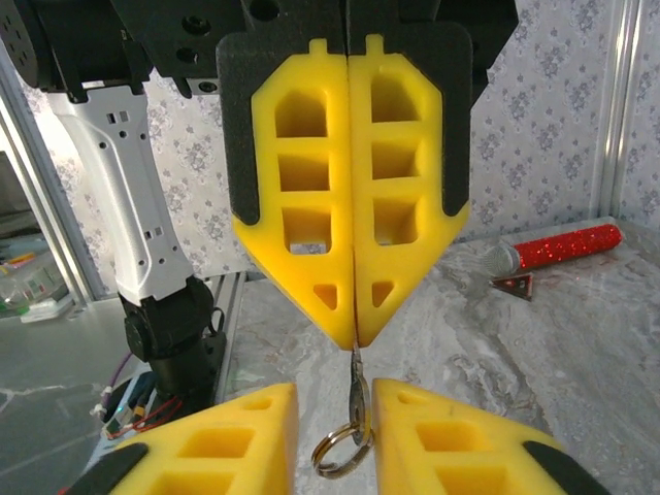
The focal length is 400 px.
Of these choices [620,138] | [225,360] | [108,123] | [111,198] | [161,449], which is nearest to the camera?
[161,449]

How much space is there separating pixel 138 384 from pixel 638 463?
0.530m

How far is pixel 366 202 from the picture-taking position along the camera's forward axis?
0.085 meters

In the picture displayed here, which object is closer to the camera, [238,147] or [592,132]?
[238,147]

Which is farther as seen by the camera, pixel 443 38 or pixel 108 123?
pixel 108 123

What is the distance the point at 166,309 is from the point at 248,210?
36.2 centimetres

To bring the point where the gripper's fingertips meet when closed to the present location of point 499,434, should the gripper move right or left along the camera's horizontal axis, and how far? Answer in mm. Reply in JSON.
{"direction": "right", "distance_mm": 27}

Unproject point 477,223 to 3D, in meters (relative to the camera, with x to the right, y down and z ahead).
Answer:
(0.293, -0.049, 0.804)

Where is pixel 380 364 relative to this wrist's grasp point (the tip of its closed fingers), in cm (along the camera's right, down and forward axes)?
(5.7, 10.3, 38.4)

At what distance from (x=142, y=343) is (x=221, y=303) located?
0.888 ft

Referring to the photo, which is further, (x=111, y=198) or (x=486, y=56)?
(x=111, y=198)

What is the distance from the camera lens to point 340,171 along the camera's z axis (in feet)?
0.276

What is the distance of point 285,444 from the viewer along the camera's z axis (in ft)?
0.242

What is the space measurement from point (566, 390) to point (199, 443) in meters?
0.433

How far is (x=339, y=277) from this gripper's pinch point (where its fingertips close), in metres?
0.030

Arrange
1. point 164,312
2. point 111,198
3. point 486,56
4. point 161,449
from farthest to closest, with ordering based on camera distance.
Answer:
1. point 164,312
2. point 111,198
3. point 486,56
4. point 161,449

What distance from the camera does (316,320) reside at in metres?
0.089

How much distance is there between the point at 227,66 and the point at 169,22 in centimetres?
3.0

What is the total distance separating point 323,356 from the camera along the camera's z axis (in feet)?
1.665

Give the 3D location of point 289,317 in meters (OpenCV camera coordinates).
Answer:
(-0.063, 0.104, 0.606)

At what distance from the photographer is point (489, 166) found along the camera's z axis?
0.762 metres

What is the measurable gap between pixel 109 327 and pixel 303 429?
16.35 inches

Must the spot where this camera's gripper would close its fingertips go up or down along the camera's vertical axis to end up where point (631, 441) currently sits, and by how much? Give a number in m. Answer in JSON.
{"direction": "down", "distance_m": 0.130}

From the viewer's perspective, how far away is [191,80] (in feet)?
0.415

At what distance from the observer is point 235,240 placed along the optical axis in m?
0.757

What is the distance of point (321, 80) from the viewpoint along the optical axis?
81 millimetres

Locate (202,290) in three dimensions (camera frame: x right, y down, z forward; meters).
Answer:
(-0.142, 0.047, 0.443)
